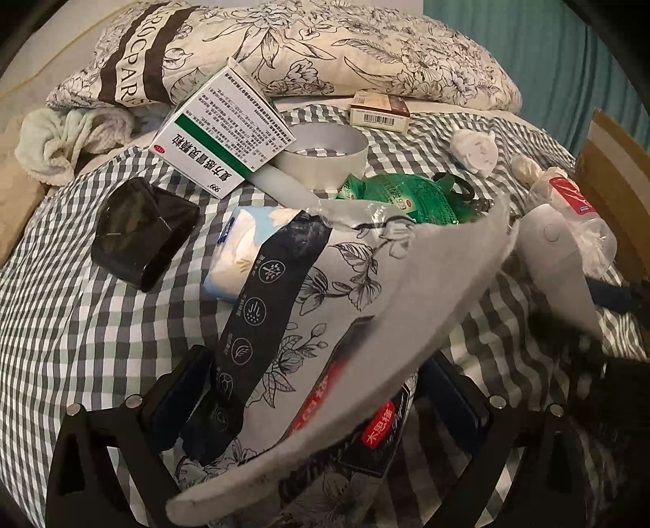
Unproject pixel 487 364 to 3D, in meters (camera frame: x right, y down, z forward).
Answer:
(0.081, 0.041, 0.093)

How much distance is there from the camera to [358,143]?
197 millimetres

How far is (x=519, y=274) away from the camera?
0.123 meters

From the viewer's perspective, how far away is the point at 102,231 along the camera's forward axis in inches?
3.98

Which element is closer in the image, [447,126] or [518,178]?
[518,178]

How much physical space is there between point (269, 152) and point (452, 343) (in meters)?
0.164

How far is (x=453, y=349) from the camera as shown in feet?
0.333

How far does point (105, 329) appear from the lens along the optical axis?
10.7 cm

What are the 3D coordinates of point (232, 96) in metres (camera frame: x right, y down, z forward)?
(-0.050, -0.110, 0.116)

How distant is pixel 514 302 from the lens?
0.366 feet

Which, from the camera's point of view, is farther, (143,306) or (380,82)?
(380,82)

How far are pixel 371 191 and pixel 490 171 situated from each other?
15.5 centimetres

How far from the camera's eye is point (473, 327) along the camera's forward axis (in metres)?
0.106

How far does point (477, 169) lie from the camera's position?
0.635 feet

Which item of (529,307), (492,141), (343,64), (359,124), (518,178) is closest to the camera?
(529,307)

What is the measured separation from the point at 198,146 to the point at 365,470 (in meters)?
0.192

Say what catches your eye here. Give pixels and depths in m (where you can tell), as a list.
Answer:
- green packet [406,195]: 0.137 m
- floral-printed bag [325,317]
- checked bed [81,317]
- black case [142,232]: 0.117 m
- white medicine box [223,130]: 0.133 m

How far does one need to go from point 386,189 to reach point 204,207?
13.0cm
